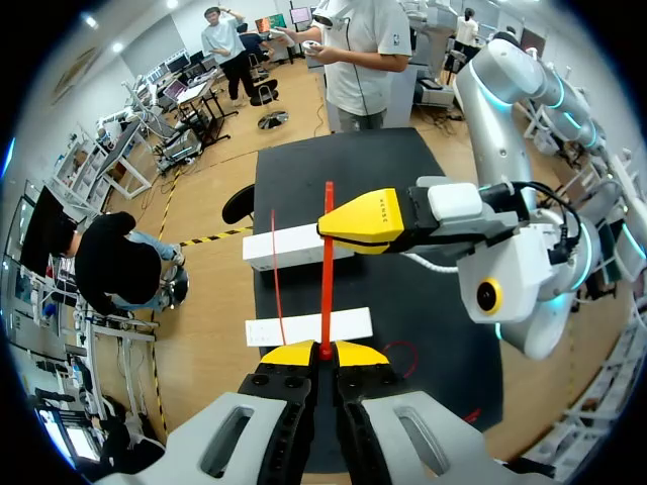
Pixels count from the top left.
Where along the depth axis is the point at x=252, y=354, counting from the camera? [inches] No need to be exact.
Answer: 49
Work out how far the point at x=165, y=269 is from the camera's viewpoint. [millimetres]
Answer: 1512
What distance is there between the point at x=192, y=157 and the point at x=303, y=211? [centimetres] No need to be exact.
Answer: 232
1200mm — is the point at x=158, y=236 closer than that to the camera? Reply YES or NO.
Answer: NO
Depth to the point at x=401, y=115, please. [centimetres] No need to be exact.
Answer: 162
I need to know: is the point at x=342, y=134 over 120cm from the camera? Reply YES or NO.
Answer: NO
